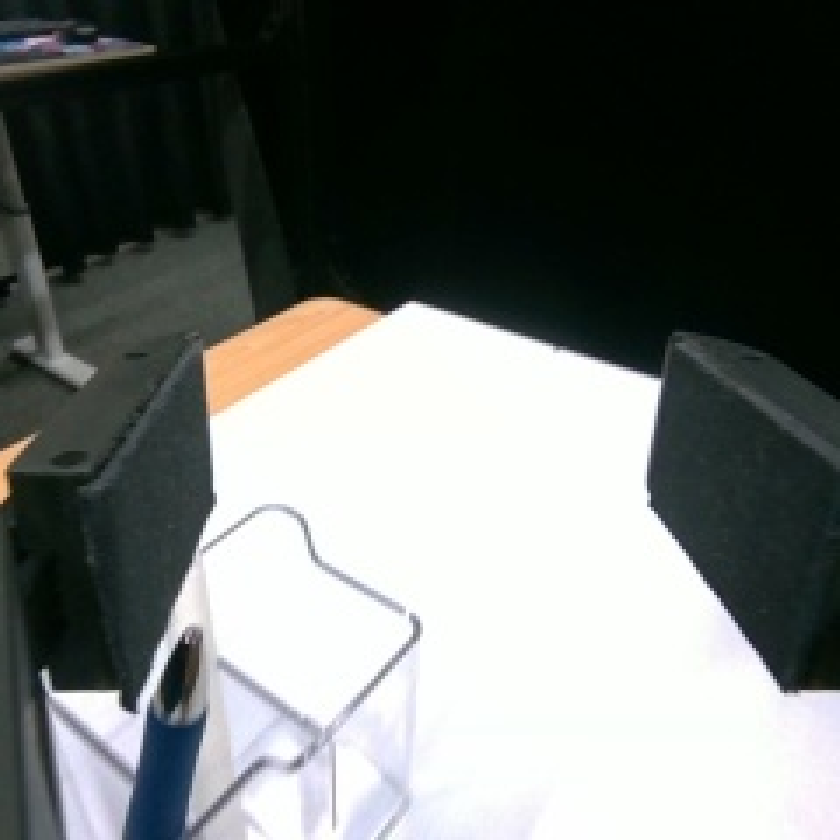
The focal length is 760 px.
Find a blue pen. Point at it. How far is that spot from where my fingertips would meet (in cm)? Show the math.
Where the fingertips would meet: at (411, 387), depth: about 10.8 cm
Blue pen: at (180, 701), depth: about 13.8 cm
Ahead = object depth - fingertip depth = 13.8 - 10.8 = 3.0 cm
Right of the fingertips: about -4.1 cm
Down from the fingertips: about 5.6 cm
Distance = sqrt(ahead^2 + right^2 + down^2) = sqrt(3.0^2 + (-4.1)^2 + 5.6^2) = 7.6 cm
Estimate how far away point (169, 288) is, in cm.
224.6
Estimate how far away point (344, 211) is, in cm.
120.3
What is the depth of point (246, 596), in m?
0.240
